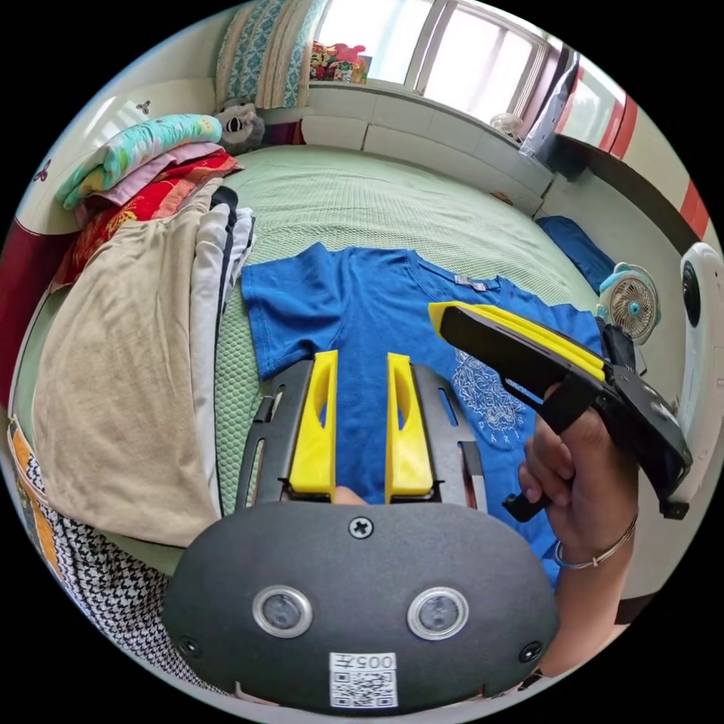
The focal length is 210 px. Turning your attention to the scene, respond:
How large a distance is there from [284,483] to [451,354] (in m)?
0.280

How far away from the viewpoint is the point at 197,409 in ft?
0.511

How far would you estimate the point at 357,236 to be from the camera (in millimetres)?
377

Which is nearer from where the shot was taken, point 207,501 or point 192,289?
point 207,501

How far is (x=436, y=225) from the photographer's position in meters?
0.490

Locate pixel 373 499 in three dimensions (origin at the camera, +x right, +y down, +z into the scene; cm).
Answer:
(0.9, 14.0, 19.6)

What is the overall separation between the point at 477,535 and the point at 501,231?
1.022m

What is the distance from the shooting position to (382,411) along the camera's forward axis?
23.3 centimetres

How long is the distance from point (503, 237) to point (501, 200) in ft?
3.523

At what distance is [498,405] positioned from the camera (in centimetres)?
27.2

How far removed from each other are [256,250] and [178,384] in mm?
286

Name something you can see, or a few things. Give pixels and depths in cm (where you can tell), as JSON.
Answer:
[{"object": "blue t-shirt", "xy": [377, 302], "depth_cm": 30.0}, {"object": "dark blue cloth", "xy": [577, 245]}, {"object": "green bed cover", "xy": [377, 196], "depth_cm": 52.9}, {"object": "beige garment", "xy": [113, 362]}]

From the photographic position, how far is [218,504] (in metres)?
0.147

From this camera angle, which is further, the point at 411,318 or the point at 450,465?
the point at 411,318

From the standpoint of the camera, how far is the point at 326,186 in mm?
526

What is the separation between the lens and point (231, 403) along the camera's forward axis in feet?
0.682

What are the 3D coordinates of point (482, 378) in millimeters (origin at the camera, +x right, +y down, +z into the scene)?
(173, 19, 283)

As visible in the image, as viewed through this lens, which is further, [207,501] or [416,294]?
[416,294]
